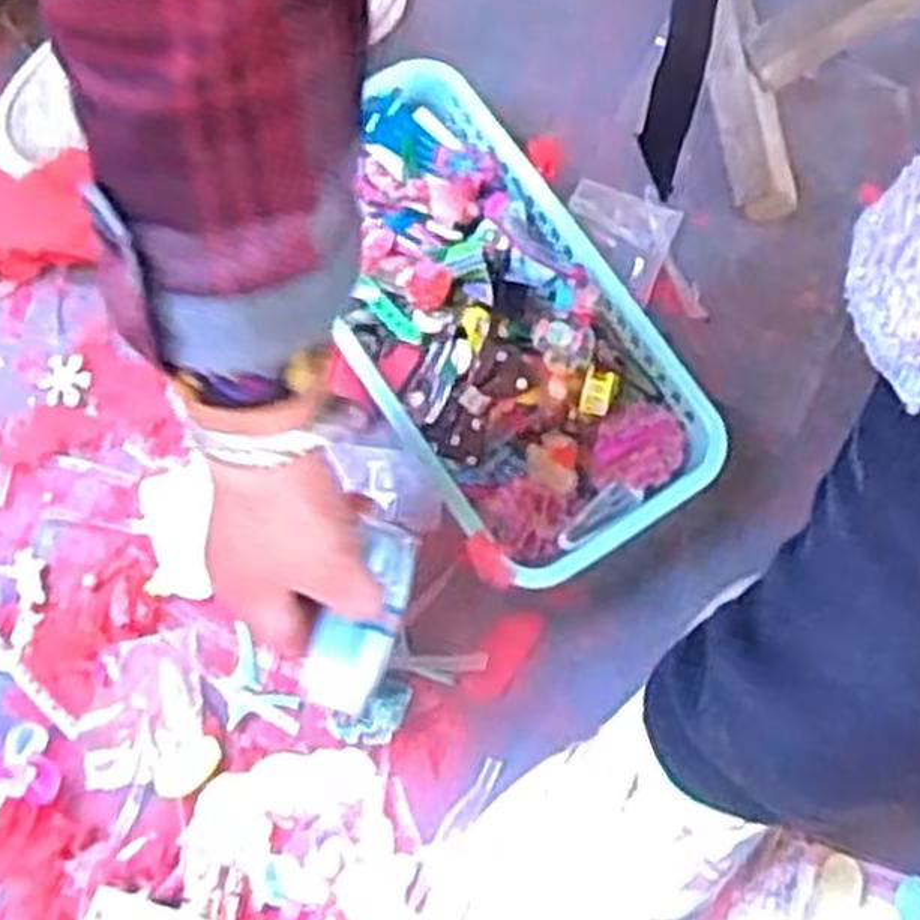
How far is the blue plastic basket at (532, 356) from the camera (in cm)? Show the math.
Edge pixels: (367, 80), (670, 514)
True span ≈ 26.4 cm
Span in the image = √((670 - 367)² + (514 - 80)²) = 529 px
Focal length ≈ 1190 px
Depth = focal length · true span / span in the image = 1190 · 26.4 / 529 = 59.4 cm
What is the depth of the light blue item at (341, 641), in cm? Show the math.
Edge pixels: (393, 525), (330, 713)
True span ≈ 8.4 cm
Span in the image = √((393 - 330)² + (713 - 525)²) = 198 px
Depth = focal length · true span / span in the image = 1190 · 8.4 / 198 = 50.5 cm
